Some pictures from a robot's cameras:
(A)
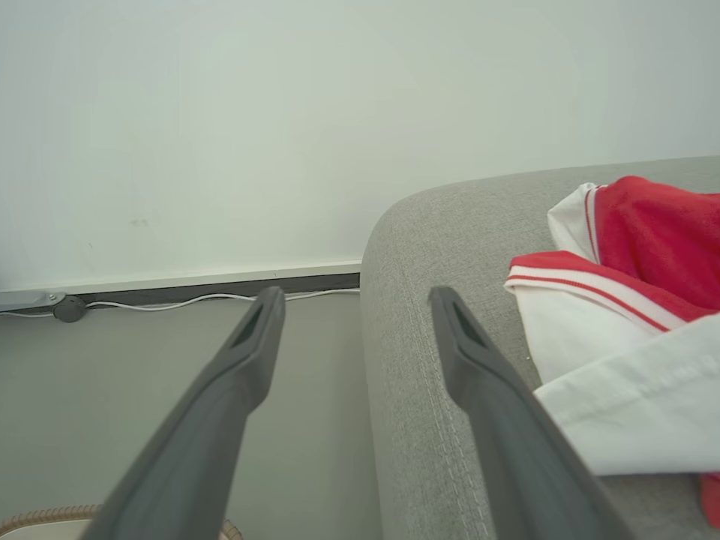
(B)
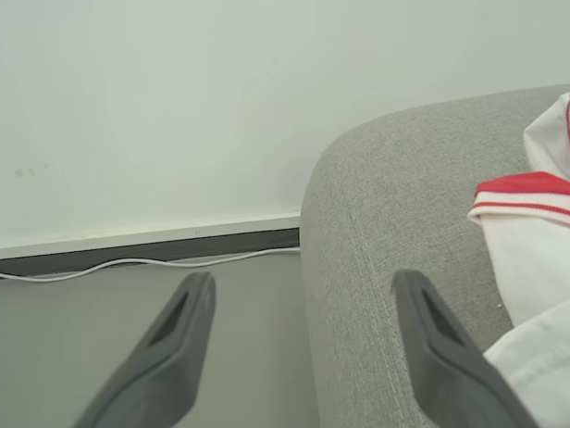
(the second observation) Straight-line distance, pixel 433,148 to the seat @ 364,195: 6 cm.
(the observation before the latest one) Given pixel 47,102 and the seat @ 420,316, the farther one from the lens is pixel 47,102.
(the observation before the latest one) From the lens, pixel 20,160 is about 62 cm away.
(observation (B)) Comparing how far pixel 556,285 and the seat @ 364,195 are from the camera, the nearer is pixel 556,285.
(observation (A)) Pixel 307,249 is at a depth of 75 cm.
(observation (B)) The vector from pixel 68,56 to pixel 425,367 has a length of 67 cm.
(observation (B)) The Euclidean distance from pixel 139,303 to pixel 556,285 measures 67 cm.
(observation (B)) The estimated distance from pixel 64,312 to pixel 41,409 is 19 cm.
